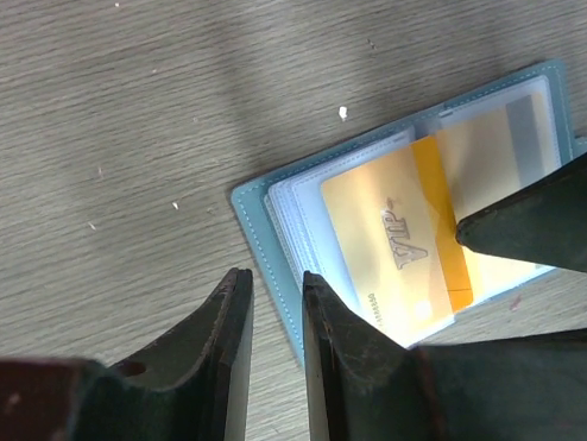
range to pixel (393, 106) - 202 millimeters.
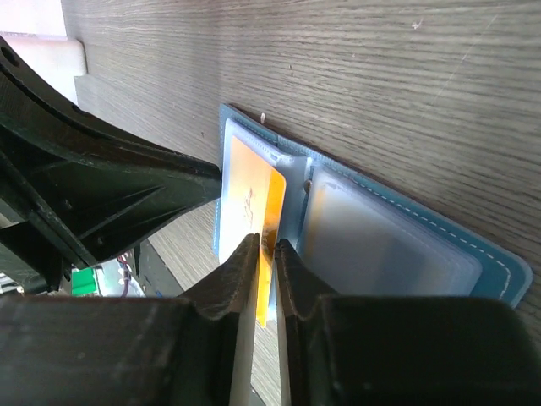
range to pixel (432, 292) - 97 millimeters.
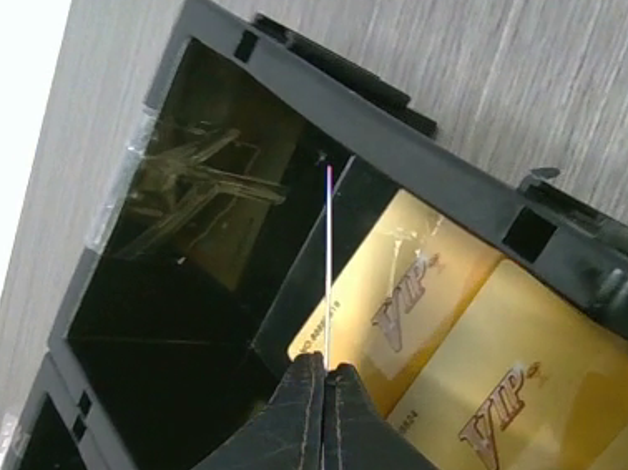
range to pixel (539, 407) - 167 millimeters.
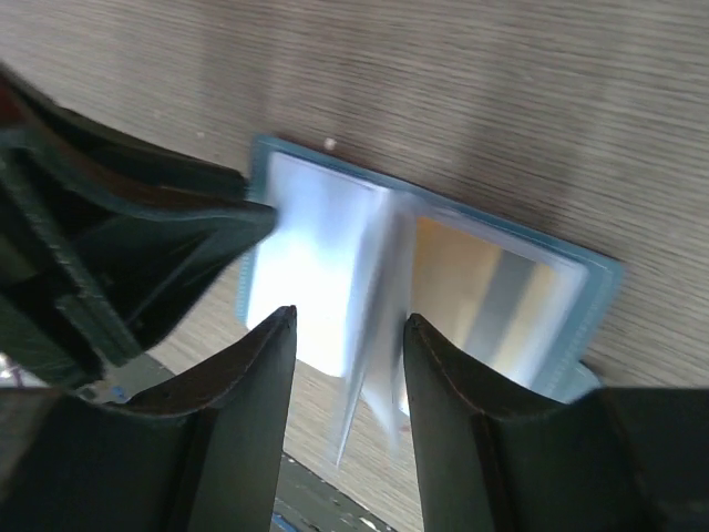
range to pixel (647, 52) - 123 millimeters.
